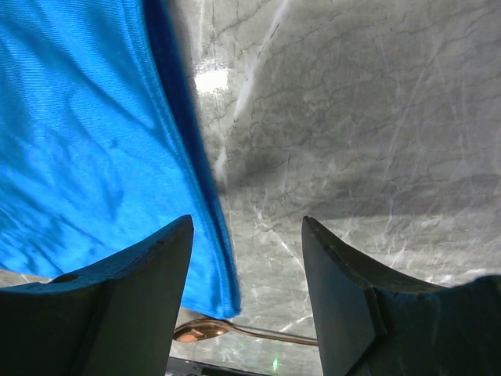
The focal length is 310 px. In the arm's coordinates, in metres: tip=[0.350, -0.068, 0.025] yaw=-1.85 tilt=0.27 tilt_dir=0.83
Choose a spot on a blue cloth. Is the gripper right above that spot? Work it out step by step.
Blue cloth: at (103, 160)
Going straight down, the gripper lands at: (252, 205)
Error right in the picture ≈ -0.079 m
Error up in the picture ≈ 0.017 m
Picture right, in the arm's axes = (cos(yaw), sin(yaw)) = (cos(-1.85), sin(-1.85)) = (-0.276, -0.961)
Picture up, in the arm's axes = (-sin(yaw), cos(yaw)) = (0.961, -0.276)
Move = error right · picture right + error up · picture up = -0.079 · (-0.276, -0.961) + 0.017 · (0.961, -0.276) = (0.038, 0.071) m
Target = tip + move = (0.350, -0.068) + (0.038, 0.071) = (0.388, 0.003) m
Distance to move = √(0.038² + 0.071²) = 0.081 m
Lined up (within 0.02 m)? 0.081 ≥ 0.02, so no
